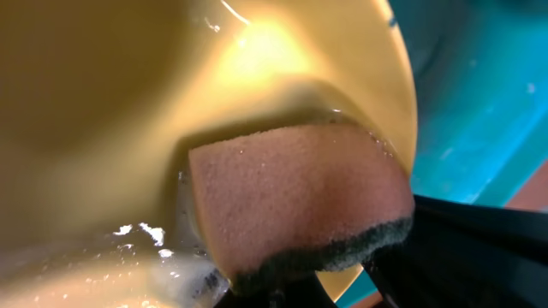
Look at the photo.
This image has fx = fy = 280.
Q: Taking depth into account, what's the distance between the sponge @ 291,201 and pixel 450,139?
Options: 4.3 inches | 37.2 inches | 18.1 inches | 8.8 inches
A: 4.3 inches
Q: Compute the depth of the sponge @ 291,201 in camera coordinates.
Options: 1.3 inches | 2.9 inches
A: 2.9 inches
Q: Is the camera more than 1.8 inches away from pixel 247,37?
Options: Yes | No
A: Yes
